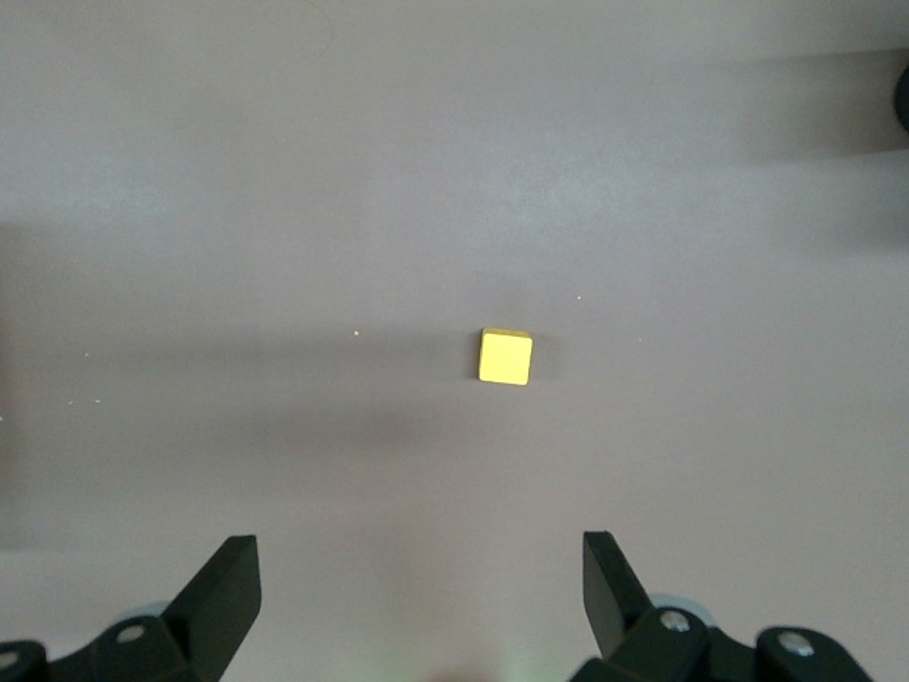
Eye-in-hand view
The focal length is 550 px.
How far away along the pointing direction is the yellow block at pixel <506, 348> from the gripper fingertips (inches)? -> 15.8 inches
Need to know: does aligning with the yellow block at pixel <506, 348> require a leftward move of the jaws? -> No
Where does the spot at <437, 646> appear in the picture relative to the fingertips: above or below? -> Below
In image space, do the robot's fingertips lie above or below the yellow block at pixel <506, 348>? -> Below
